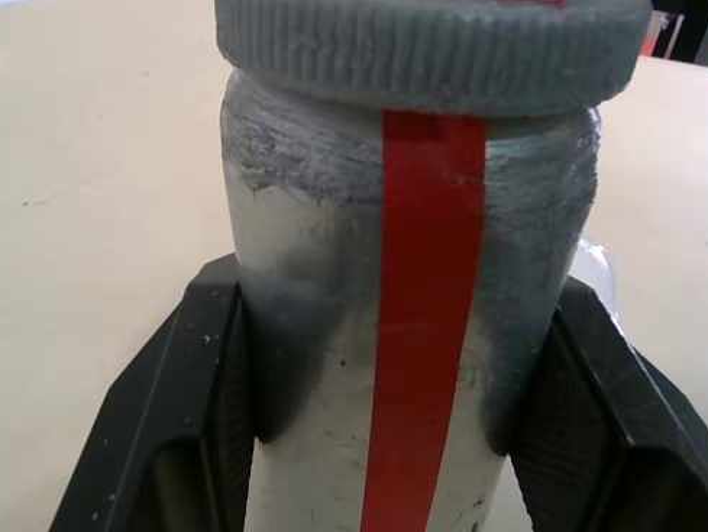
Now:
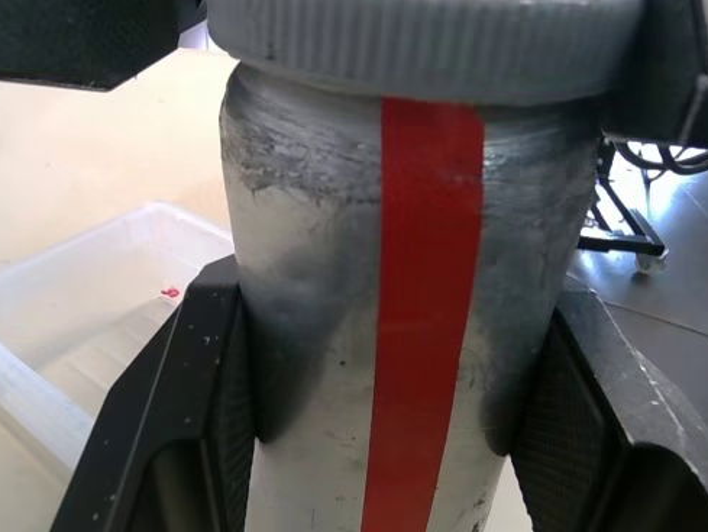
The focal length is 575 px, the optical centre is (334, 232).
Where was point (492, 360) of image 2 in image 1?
on the gripper
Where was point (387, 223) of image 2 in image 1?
moved
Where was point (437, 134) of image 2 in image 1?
moved
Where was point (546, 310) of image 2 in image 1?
on the gripper
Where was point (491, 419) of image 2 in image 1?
on the gripper
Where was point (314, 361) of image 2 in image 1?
on the gripper
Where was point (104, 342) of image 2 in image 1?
hidden
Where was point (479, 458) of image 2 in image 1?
on the gripper
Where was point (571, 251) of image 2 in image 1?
on the gripper
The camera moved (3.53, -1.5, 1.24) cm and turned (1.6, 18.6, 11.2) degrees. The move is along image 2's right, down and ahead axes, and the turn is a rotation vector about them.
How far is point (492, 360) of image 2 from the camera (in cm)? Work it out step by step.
Same point in image 1: it moves with the camera, so can't triangulate
Depth by eye ~ 6.7 cm
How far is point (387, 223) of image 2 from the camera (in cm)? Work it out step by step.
Same point in image 1: it moved, so can't triangulate
Depth by eye ~ 5.8 cm
